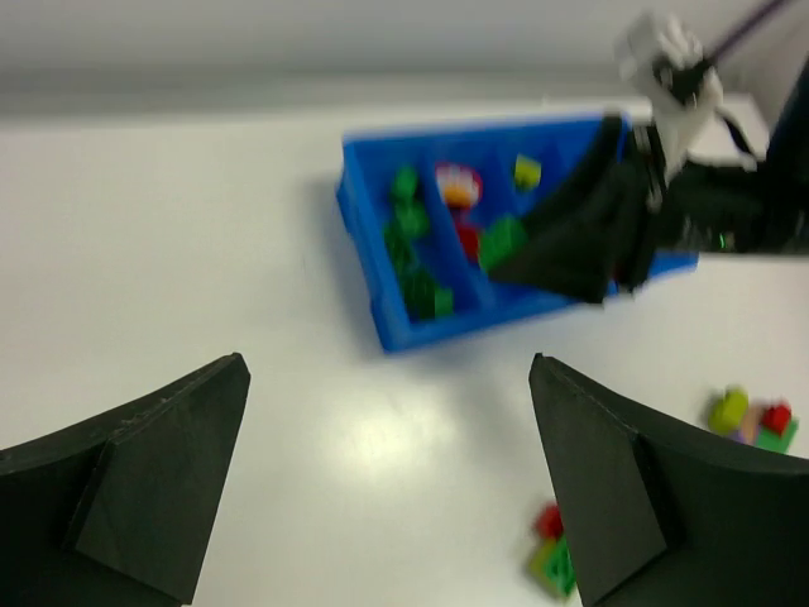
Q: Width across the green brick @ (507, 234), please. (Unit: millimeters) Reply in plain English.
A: The real-world width of the green brick @ (507, 234) is close to 38 mm.
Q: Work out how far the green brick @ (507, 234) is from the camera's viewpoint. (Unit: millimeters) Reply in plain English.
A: The green brick @ (507, 234) sits 336 mm from the camera.
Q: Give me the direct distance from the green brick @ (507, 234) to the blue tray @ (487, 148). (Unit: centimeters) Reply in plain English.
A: The 3D distance between the green brick @ (507, 234) and the blue tray @ (487, 148) comes to 22.3 cm.
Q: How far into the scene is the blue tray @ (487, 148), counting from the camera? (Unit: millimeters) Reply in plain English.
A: The distance between the lens and the blue tray @ (487, 148) is 525 mm.
